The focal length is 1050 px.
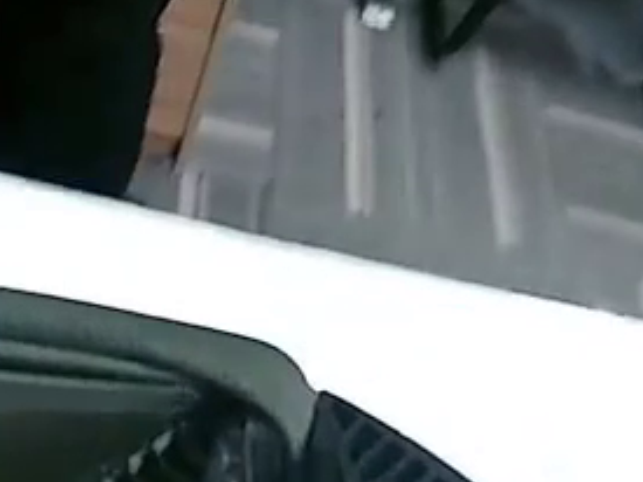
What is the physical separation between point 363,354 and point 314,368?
0.022m

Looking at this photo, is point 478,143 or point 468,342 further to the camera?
point 478,143

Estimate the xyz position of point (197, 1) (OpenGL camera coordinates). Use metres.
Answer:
(-0.139, 0.269, -1.197)

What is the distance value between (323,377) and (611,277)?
44.53 inches

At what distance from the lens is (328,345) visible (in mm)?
410

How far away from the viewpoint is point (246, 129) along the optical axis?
1442 millimetres

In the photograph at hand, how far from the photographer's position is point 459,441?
0.399m

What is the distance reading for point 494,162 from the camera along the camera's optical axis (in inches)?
60.66

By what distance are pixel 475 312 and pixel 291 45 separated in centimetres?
118.8

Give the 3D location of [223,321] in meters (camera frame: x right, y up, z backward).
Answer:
(-0.038, -0.031, -0.405)

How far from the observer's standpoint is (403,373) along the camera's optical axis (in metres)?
0.411

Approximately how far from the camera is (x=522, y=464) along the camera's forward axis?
400 millimetres

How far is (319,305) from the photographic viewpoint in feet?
1.383

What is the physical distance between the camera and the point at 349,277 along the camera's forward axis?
0.435m

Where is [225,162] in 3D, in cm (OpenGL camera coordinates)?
(-12.6, 10.3, -139.0)

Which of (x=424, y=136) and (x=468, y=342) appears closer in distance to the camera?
(x=468, y=342)

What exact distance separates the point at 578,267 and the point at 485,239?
139mm

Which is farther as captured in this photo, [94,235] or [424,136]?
[424,136]

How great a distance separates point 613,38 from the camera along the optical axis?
71.57 inches

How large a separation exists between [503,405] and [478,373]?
17 millimetres

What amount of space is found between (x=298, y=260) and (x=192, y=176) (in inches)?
37.10
